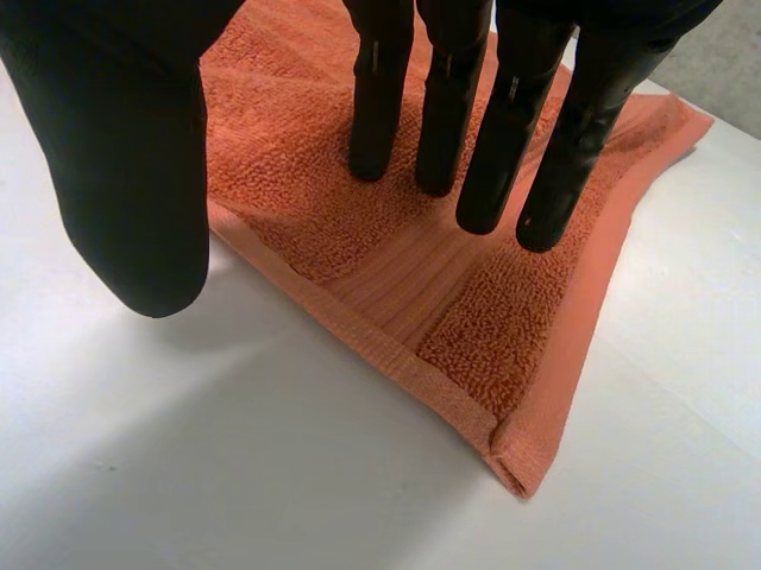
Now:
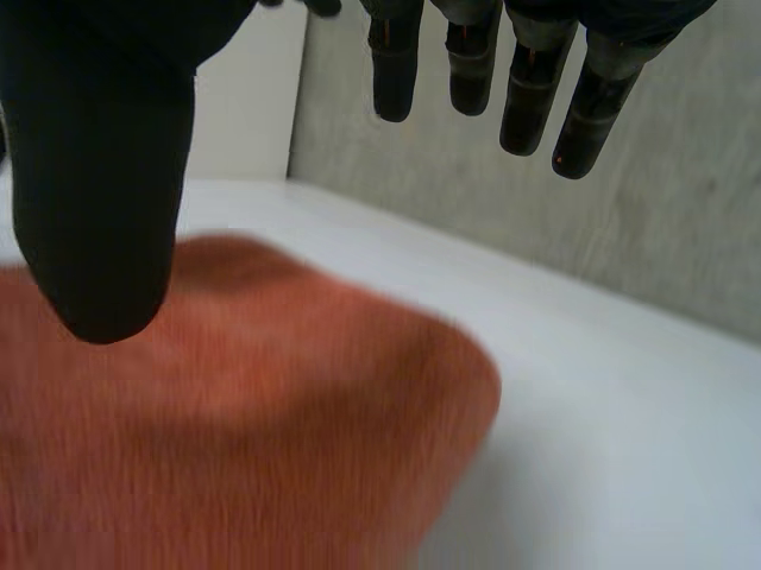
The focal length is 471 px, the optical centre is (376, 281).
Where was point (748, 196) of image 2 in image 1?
out of view
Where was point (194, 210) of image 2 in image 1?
out of view
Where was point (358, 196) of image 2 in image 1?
out of view
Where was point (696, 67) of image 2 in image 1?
out of view
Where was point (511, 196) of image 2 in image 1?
out of view
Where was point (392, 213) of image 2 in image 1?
out of view
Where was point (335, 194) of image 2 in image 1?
out of view
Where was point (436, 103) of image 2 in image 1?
out of view
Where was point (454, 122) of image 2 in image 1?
out of view
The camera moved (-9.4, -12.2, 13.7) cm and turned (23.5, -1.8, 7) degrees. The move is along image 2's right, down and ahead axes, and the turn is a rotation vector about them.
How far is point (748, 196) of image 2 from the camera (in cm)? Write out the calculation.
Match in image 1: out of view, so can't triangulate
Estimated depth ≈ 49.1 cm
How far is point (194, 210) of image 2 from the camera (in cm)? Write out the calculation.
Match in image 1: out of view, so can't triangulate
Estimated depth ≈ 56.7 cm
